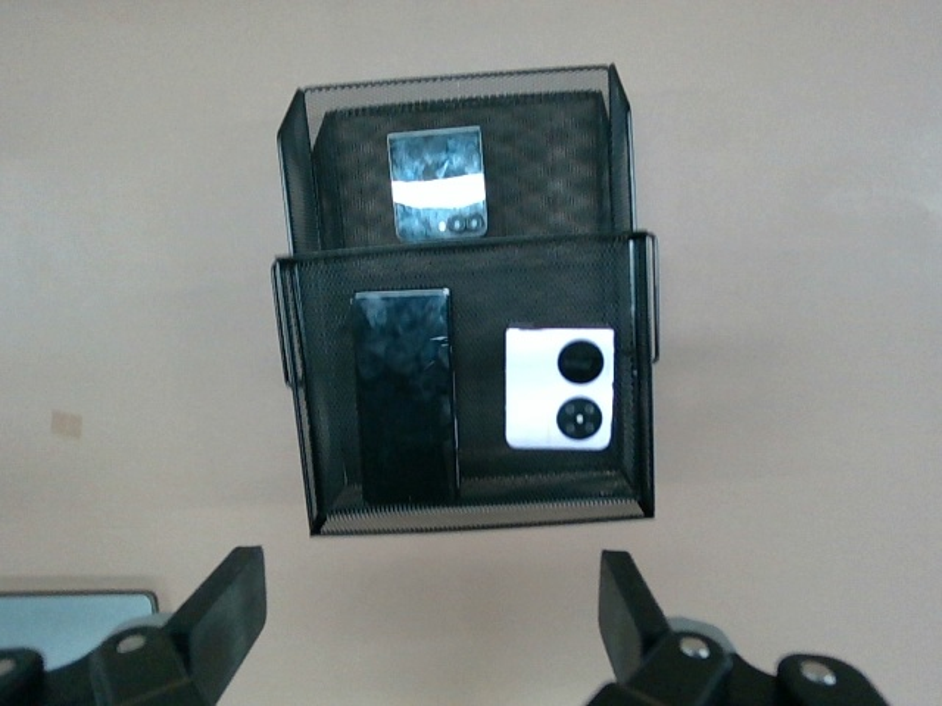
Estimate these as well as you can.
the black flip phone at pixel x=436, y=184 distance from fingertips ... 13.7 in.
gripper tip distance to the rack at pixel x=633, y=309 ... 11.4 in.
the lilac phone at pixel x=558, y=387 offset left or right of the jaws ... Right: 2.8 in.
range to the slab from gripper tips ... 9.9 in.
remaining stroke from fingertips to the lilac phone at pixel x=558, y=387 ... 9.2 in.
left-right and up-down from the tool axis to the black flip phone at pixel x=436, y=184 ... Left: 0.7 in; up: 6.3 in.
